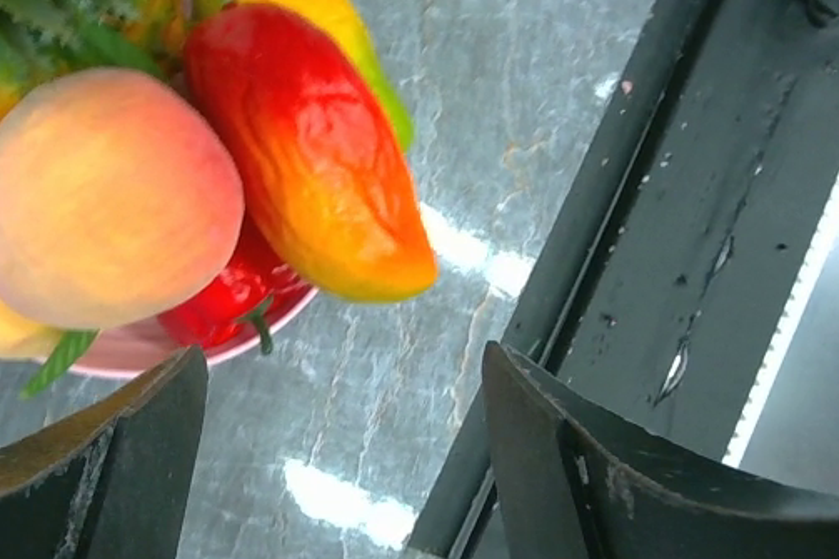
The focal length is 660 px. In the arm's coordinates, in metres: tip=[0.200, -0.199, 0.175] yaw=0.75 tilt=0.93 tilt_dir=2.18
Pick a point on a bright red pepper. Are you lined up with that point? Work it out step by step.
Bright red pepper: at (257, 277)
Where the gripper would land if lowered straight down: (284, 330)
Gap right in the picture ≈ -0.016 m
Gap up in the picture ≈ 0.023 m
Picture right, in the arm's axes = (cos(yaw), sin(yaw)) = (cos(0.75), sin(0.75)) = (0.732, 0.682)
Picture up, in the arm's axes = (-sin(yaw), cos(yaw)) = (-0.682, 0.732)
Move = gap right × picture right + gap up × picture up = -0.016 × (0.732, 0.682) + 0.023 × (-0.682, 0.732) = (-0.027, 0.006) m
Goal = tip + move = (0.200, -0.199) + (-0.027, 0.006) = (0.173, -0.193) m
Length of the move = √((-0.027)² + 0.006²) = 0.028 m
Lined up (within 0.02 m)? 0.028 ≥ 0.02, so no
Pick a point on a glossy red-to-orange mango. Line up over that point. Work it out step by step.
Glossy red-to-orange mango: at (331, 197)
Where the gripper would land if lowered straight down: (284, 330)
Gap right in the picture ≈ 0.005 m
Gap up in the picture ≈ 0.045 m
Picture right, in the arm's axes = (cos(yaw), sin(yaw)) = (cos(0.75), sin(0.75)) = (0.732, 0.682)
Picture up, in the arm's axes = (-sin(yaw), cos(yaw)) = (-0.682, 0.732)
Move = gap right × picture right + gap up × picture up = 0.005 × (0.732, 0.682) + 0.045 × (-0.682, 0.732) = (-0.027, 0.036) m
Goal = tip + move = (0.200, -0.199) + (-0.027, 0.036) = (0.173, -0.163) m
Length of the move = √((-0.027)² + 0.036²) = 0.045 m
Lined up to begin with (within 0.02 m)? 0.045 ≥ 0.02, so no
